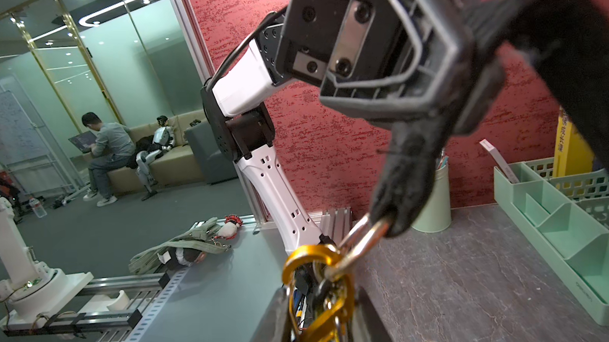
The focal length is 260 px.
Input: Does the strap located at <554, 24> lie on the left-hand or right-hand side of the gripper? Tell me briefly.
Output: Right, as far as I can tell.
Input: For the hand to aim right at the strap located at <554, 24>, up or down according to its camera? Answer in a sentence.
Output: Nudge it up.
